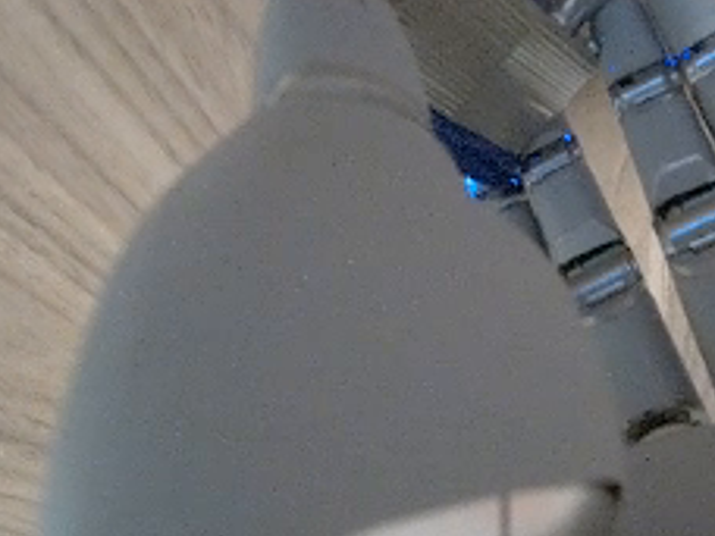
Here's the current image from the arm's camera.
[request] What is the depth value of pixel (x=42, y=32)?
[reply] Depth: 13.1 centimetres.
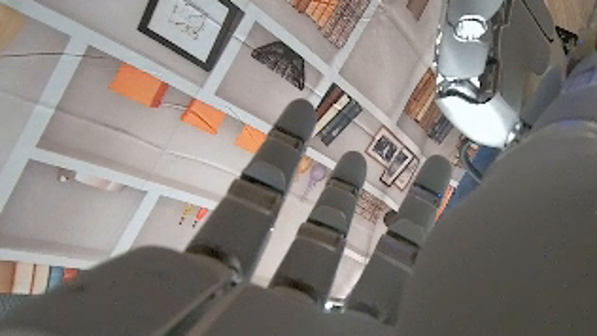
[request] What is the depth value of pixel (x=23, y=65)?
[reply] Depth: 58.9 centimetres.
